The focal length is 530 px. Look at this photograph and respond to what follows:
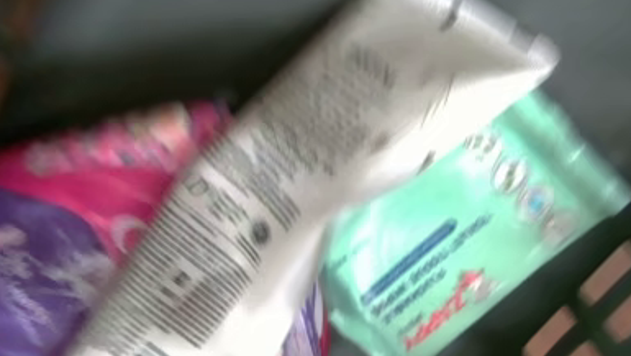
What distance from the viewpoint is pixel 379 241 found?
20.5 centimetres

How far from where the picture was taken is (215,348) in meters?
0.158

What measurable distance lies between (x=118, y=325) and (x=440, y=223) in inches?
4.55

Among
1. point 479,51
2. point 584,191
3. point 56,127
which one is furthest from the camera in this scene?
point 56,127

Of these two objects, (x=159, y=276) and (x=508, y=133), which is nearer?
(x=159, y=276)

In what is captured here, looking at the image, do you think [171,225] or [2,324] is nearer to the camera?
[171,225]

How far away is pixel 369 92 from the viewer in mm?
167

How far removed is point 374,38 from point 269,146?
52mm

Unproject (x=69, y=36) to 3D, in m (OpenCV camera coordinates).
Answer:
(-0.090, -0.052, 0.210)

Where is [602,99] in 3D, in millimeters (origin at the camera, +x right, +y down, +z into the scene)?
(117, -32, 207)

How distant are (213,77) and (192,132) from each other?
0.167 feet

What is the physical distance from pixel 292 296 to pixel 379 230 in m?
0.054

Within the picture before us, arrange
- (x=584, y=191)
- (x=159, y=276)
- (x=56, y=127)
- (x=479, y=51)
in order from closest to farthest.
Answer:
(x=159, y=276) → (x=479, y=51) → (x=584, y=191) → (x=56, y=127)

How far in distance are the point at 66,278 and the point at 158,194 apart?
0.044 metres

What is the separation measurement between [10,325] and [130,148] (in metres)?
0.081

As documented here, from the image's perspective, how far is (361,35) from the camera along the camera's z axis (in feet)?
0.590

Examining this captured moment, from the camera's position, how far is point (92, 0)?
0.208 m

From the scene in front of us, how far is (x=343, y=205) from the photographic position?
15.5 centimetres

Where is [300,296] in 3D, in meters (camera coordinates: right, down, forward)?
(-0.004, 0.037, 0.164)

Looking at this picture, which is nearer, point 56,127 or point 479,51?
point 479,51

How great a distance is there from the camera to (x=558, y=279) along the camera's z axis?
225 mm

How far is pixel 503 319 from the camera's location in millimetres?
239

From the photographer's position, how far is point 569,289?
8.48 inches
